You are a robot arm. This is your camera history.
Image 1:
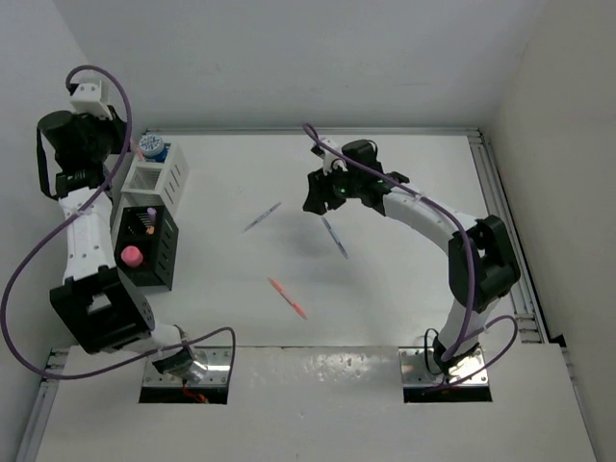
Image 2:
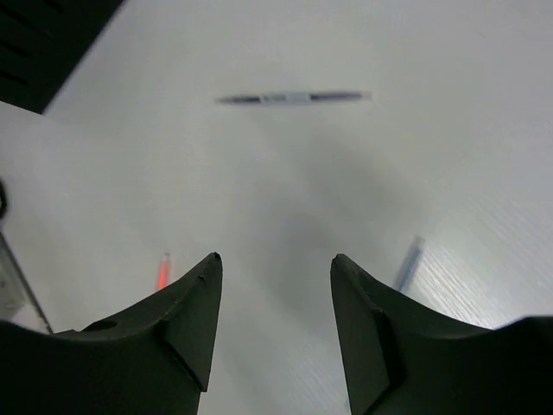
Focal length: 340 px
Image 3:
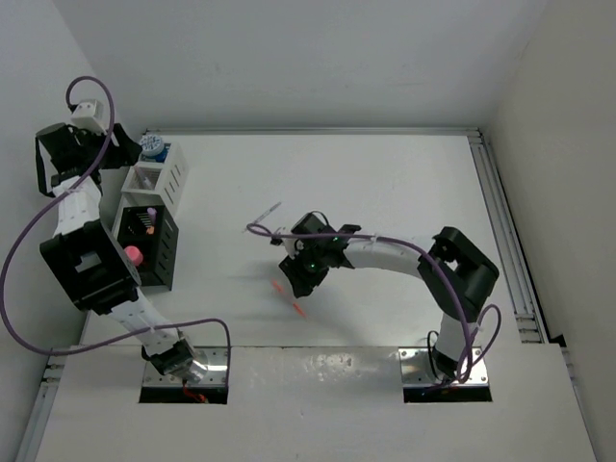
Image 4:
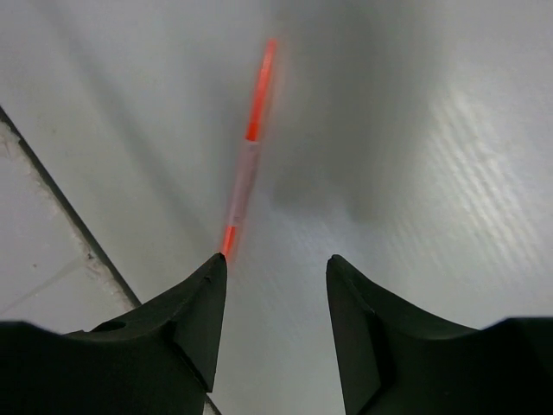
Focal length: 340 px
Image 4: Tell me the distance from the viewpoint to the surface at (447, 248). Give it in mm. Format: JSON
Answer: {"estimate_mm": 161}
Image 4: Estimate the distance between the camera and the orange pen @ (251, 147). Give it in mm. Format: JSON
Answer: {"estimate_mm": 171}
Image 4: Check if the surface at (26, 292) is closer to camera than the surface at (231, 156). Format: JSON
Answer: {"estimate": false}
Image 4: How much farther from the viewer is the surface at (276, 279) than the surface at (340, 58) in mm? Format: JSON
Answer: {"estimate_mm": 50}
